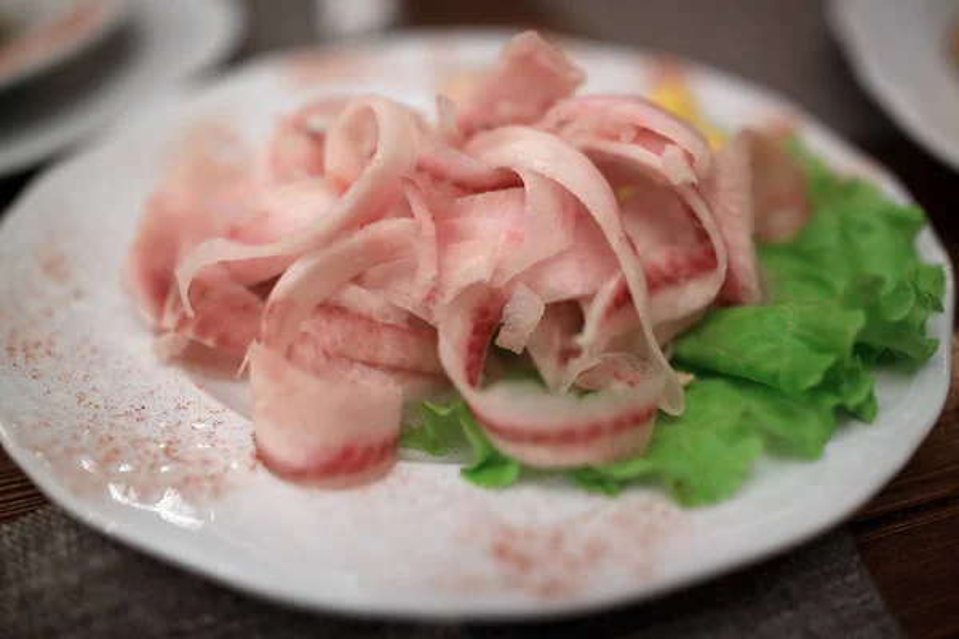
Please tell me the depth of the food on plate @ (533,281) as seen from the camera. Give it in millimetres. 275
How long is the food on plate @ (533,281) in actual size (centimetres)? 18.1
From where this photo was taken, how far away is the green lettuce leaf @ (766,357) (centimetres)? 27.7
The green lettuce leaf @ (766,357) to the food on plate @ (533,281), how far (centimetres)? 5.4
